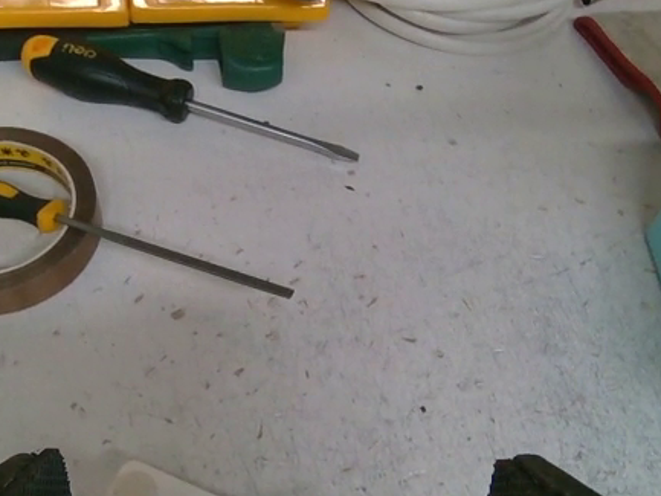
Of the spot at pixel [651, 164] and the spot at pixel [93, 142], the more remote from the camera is the spot at pixel [651, 164].
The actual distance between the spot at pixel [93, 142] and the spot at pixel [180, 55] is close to 8.1 cm.
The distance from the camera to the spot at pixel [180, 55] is 36.2 cm.
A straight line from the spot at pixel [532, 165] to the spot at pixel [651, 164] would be 8.0 cm long.
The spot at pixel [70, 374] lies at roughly 24.7 cm from the camera.
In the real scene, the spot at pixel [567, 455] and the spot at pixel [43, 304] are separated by 24.6 cm, point to point.
